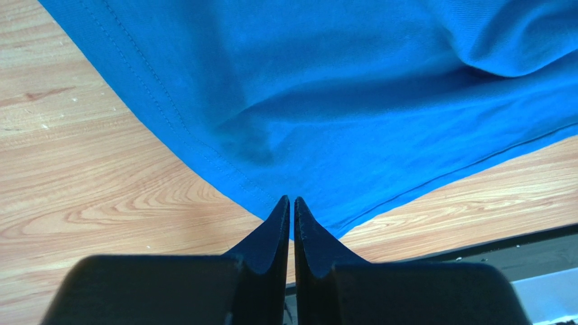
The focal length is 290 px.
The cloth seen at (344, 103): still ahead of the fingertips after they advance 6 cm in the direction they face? no
